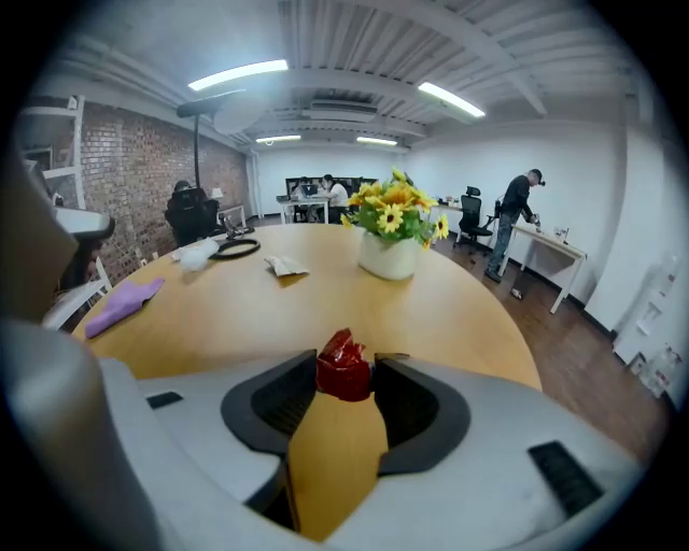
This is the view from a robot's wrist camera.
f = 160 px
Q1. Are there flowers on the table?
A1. Yes, there are.

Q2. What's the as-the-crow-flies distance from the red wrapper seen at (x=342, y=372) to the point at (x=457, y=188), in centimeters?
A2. Around 500 centimetres.

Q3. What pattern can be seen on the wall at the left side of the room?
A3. The wall has a pattern of exposed bricks in brownish-red and grey tones.

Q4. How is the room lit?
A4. It is brightly lit by long white lights on the ceiling.

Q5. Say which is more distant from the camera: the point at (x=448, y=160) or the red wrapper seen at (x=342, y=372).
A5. The point at (x=448, y=160).

